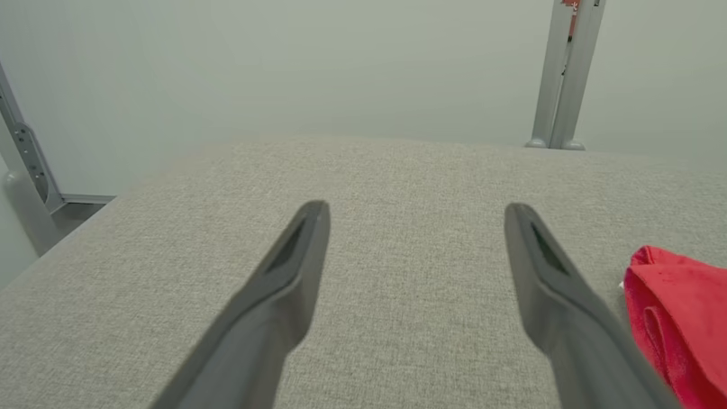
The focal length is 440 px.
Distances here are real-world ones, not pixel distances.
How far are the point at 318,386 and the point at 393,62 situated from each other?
60.9 cm

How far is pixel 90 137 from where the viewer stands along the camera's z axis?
0.91 meters

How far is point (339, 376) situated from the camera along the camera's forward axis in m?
0.23

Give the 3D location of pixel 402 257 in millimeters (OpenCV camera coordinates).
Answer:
(26, 35, 297)

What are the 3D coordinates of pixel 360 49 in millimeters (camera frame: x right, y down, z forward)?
(-4, -260, 728)

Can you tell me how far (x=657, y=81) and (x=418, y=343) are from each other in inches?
26.87

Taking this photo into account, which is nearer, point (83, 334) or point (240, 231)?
point (83, 334)

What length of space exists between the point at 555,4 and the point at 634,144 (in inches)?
11.35

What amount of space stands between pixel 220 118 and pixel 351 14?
0.32 meters

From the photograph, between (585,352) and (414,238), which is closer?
(585,352)

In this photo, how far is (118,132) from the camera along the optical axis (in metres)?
0.89

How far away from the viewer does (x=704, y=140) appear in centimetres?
70.4

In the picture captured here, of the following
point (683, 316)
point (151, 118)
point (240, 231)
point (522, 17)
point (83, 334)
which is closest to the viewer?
point (683, 316)

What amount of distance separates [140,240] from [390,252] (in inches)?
7.53

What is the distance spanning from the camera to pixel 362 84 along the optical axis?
76.0cm

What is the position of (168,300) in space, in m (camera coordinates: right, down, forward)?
(-0.120, 0.059, 0.285)

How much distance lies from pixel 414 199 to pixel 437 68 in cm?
43.8

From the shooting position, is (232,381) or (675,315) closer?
(232,381)

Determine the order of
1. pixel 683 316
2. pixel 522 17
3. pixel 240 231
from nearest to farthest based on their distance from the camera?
1. pixel 683 316
2. pixel 240 231
3. pixel 522 17

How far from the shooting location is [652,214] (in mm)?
321

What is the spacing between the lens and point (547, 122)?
2.440 ft

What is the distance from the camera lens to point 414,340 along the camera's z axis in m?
0.24

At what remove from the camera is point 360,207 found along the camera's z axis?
351 mm
